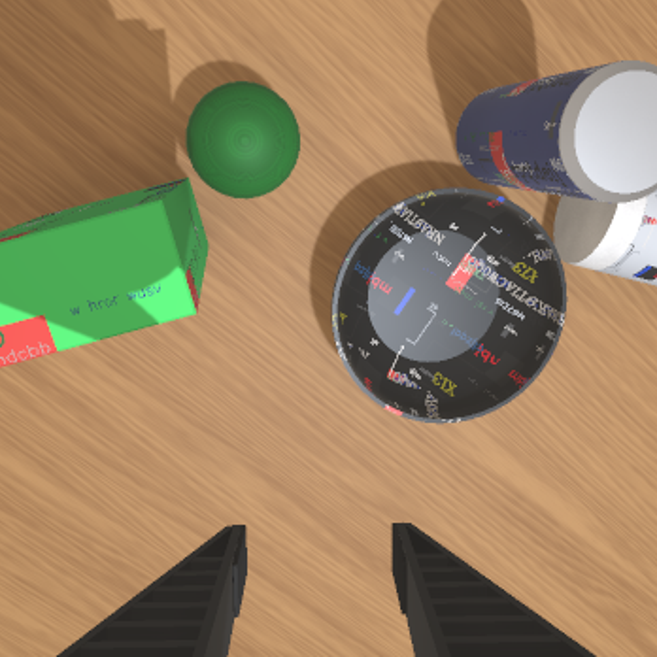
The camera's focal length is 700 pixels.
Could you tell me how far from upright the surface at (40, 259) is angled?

~90°

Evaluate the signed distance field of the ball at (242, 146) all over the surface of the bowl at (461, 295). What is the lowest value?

~4.7 cm

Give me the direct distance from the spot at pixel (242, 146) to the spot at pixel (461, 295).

~15.9 cm

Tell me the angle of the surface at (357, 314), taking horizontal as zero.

~35°

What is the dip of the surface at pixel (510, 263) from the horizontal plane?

~36°

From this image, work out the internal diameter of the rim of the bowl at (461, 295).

~12.4 cm

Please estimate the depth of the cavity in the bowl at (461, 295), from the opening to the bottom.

~3.3 cm

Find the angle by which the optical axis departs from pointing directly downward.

~17°

